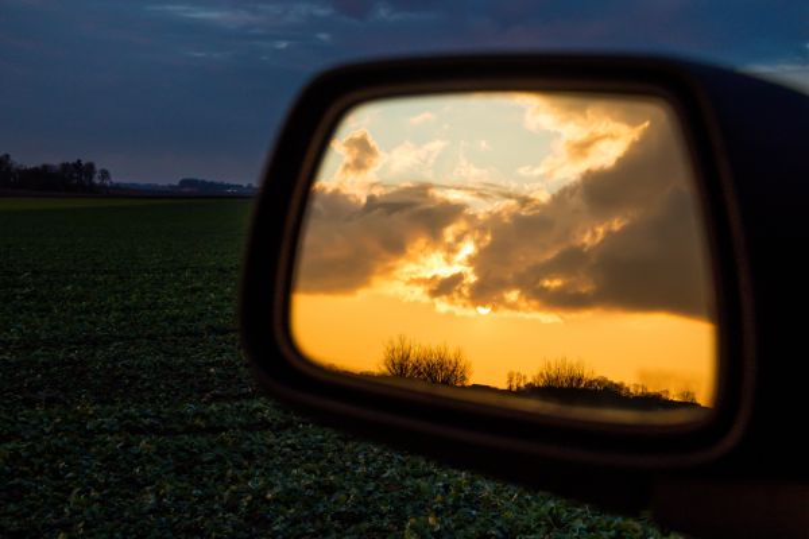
### In this picture, how far from the camera is the black mirror frame near 467,419 in cm? A rough figure will do.
53 cm

### Which one is closer to the lens, the point at 801,368 or the point at 533,192, in this image?
the point at 801,368

### Tell me how far into the scene the point at 308,154 sits, measured from the camera. Give it in cm. A rough figure will do.
62 cm

### If I'm looking through this camera, how far away is the point at 758,457 in cm? A rough figure will do.
47 cm

